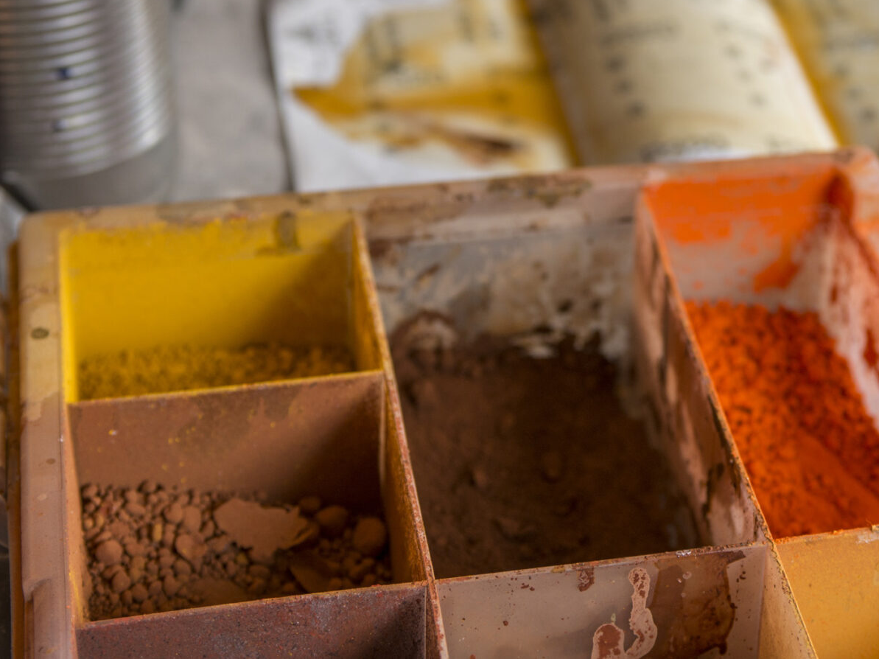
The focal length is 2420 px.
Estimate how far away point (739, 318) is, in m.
0.55
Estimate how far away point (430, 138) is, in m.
0.62
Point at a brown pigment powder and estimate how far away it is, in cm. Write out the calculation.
Location: (210, 558)
Endpoints: (85, 550), (384, 550)
Apparent size = 384 − 85 = 299 px
Physical size ≈ 6.1 cm
Distance from the camera = focal length × physical size / apparent size = 2420 × 6.1 / 299 = 49.4 cm
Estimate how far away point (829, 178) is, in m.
0.55
